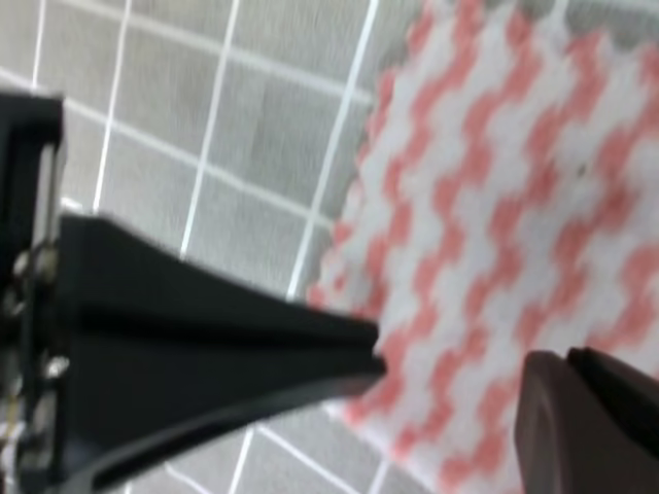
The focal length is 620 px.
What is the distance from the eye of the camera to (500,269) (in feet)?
0.525

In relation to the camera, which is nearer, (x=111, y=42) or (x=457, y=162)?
(x=457, y=162)

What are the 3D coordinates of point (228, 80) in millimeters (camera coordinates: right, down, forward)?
(-28, -59, 199)

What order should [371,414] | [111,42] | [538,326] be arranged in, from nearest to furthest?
1. [538,326]
2. [371,414]
3. [111,42]

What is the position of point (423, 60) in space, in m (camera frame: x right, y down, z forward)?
(0.027, -0.053, 0.162)

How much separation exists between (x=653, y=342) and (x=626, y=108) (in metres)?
0.053

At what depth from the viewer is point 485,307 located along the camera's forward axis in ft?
0.538

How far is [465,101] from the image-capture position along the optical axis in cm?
15.8

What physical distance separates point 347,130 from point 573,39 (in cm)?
6.2

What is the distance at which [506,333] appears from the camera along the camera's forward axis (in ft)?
0.532

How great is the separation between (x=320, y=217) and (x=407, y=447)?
72 millimetres

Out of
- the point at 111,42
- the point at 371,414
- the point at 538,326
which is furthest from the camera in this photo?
the point at 111,42

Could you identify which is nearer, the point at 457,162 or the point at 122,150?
the point at 457,162

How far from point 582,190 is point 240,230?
0.347ft

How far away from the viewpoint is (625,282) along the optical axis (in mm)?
144

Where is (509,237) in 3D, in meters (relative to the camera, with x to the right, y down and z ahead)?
(0.048, -0.007, 0.158)

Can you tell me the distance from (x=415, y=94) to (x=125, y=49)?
0.372 feet

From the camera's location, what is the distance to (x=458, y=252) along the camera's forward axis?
165 millimetres

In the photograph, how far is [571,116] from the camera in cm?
14.5

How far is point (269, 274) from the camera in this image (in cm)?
20.3

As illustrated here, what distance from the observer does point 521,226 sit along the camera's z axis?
15.6 cm

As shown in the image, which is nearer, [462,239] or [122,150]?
[462,239]

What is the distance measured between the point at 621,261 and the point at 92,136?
0.613ft
